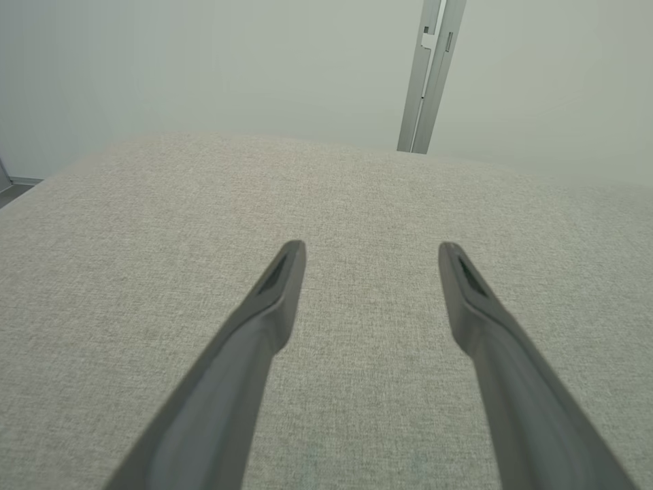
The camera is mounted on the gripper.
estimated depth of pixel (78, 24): 68.4 cm
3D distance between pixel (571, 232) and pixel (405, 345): 22.7 cm
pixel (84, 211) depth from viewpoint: 29.9 cm
